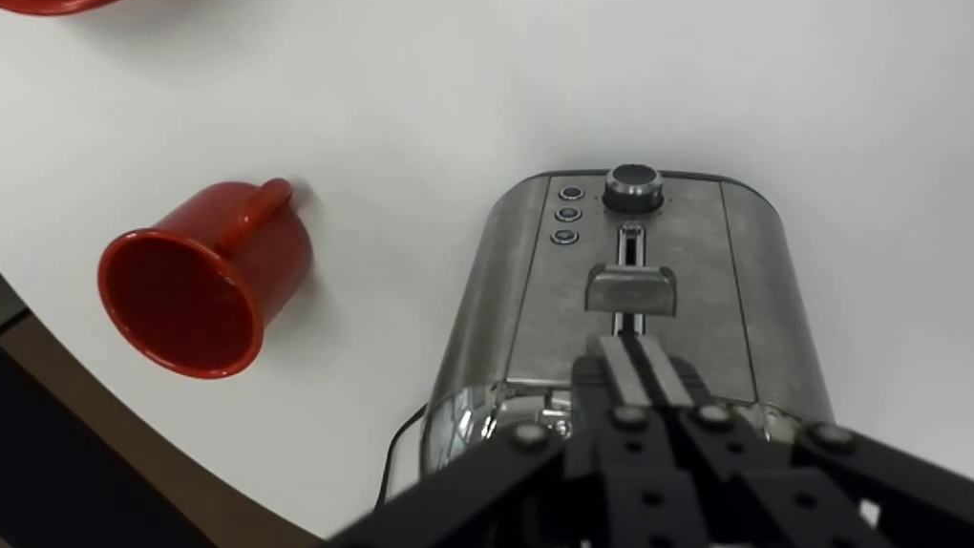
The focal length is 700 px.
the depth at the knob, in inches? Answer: around 12.4 in
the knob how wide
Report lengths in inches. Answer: around 1.0 in
